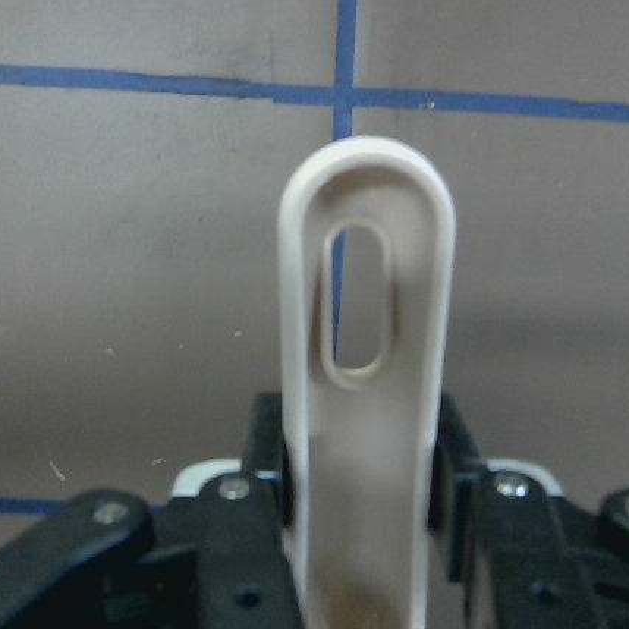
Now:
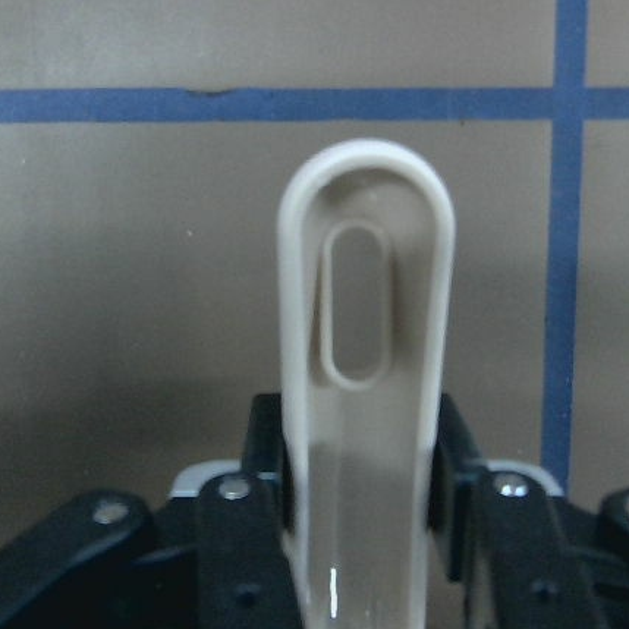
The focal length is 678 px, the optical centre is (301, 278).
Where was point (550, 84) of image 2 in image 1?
out of view
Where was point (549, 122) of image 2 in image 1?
out of view
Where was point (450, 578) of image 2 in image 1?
on the gripper
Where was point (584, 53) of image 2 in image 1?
out of view
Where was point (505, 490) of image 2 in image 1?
on the gripper
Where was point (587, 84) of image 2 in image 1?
out of view
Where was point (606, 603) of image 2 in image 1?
on the gripper
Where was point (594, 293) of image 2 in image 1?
out of view
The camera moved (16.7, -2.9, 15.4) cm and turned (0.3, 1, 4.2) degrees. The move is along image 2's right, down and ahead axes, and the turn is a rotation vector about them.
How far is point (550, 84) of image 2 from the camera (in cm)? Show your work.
In image 1: out of view, so can't triangulate
Estimated depth ≈ 20.9 cm
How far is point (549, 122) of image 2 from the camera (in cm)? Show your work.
In image 1: out of view, so can't triangulate
Estimated depth ≈ 21.0 cm
